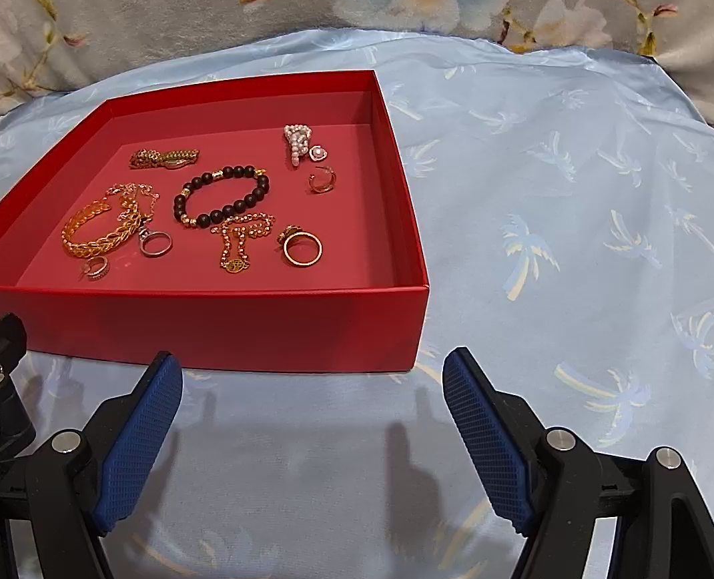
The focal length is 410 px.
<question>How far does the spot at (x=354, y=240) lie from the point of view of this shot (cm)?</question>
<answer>22.6 centimeters.</answer>
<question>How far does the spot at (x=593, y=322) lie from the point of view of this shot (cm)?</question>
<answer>18.4 centimeters.</answer>
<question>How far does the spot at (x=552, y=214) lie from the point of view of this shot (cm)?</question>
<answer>23.7 centimeters.</answer>
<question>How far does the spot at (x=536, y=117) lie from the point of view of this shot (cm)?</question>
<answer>31.0 centimeters.</answer>
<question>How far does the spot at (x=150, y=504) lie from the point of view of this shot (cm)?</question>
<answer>12.3 centimeters.</answer>
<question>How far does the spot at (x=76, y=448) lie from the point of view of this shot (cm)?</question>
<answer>6.3 centimeters.</answer>
